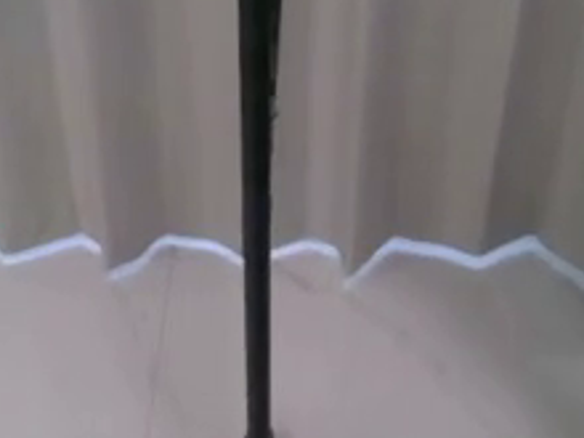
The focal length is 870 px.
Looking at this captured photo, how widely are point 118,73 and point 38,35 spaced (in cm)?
13.9

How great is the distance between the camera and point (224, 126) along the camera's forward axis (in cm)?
144.1

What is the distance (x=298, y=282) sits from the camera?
150.1 centimetres

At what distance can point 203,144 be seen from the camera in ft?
4.813

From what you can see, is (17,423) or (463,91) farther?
(463,91)

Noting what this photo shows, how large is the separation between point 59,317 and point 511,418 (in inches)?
28.49

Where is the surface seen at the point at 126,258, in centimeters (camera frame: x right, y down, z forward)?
(-29.7, 7.3, 152.6)

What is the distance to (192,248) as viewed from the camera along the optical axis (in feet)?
5.136

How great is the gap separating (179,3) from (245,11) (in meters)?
0.706

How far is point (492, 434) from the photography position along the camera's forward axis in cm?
124.4

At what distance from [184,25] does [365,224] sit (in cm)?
46.1

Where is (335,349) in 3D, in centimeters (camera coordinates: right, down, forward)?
(6.8, 20.9, 137.4)

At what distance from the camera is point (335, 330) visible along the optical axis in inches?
55.49

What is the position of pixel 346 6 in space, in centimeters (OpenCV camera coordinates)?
(8.1, -32.2, 132.8)

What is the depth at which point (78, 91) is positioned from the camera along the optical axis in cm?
137.7

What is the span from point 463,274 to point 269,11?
0.963 m

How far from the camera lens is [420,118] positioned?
1.450m

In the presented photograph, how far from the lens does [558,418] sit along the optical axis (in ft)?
4.179

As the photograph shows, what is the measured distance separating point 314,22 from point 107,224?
49.3 cm
